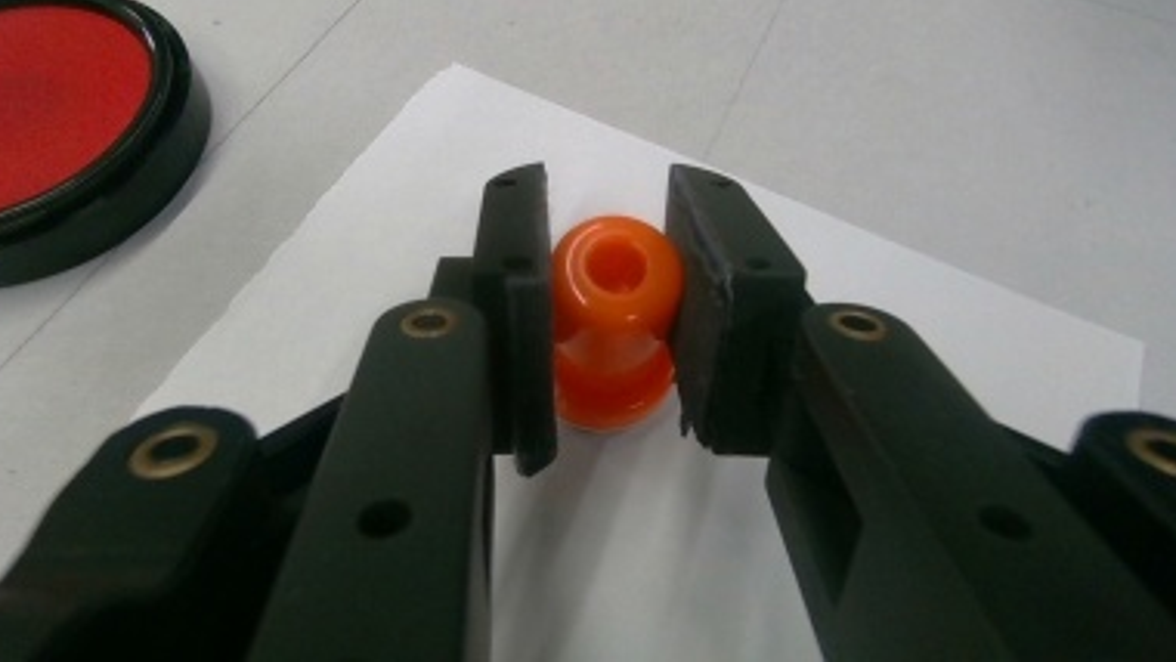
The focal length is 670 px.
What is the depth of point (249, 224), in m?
0.13
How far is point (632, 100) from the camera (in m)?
0.15
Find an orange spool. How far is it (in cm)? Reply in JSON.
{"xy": [617, 267], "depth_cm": 10.1}
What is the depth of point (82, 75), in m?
0.13
